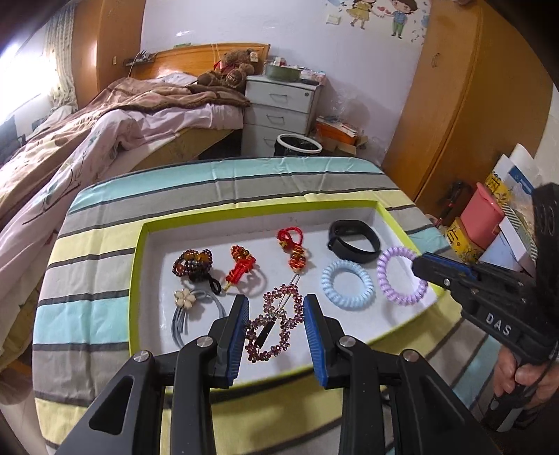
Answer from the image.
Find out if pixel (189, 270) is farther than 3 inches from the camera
Yes.

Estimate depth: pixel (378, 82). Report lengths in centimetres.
Approx. 105.8 centimetres.

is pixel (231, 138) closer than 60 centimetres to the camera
No.

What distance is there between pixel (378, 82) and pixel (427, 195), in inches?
Approx. 37.4 inches.

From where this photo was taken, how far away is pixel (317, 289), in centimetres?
Approx. 19.2 centimetres.

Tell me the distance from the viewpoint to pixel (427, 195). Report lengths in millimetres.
Approx. 793 millimetres.

